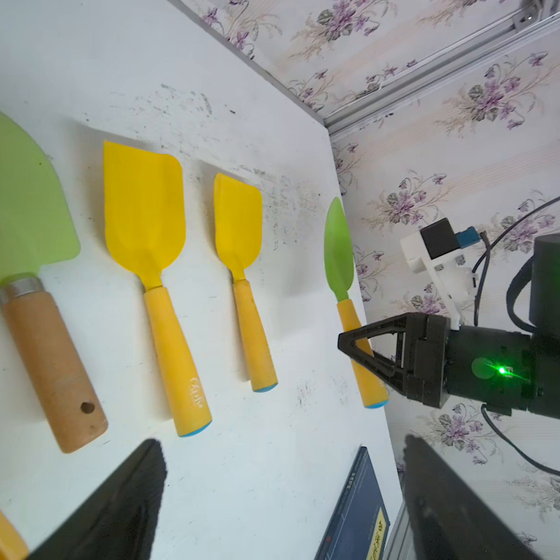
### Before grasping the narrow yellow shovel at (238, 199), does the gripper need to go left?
Yes

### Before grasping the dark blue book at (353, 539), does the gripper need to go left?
No

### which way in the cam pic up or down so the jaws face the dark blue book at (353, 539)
Down

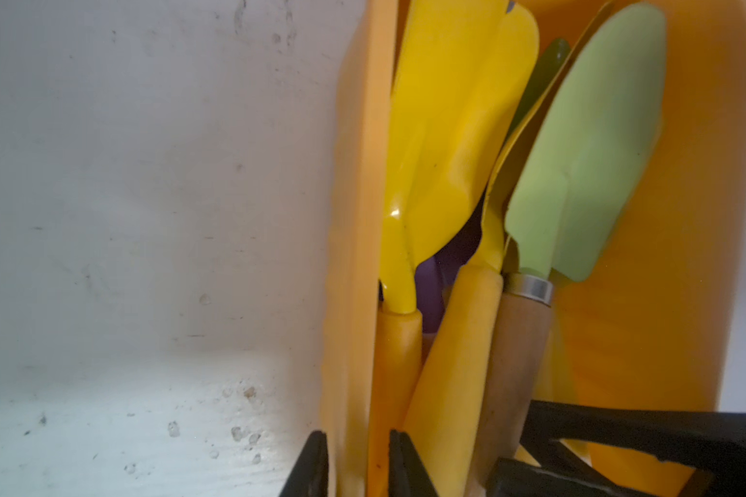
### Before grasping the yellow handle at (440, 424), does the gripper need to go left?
No

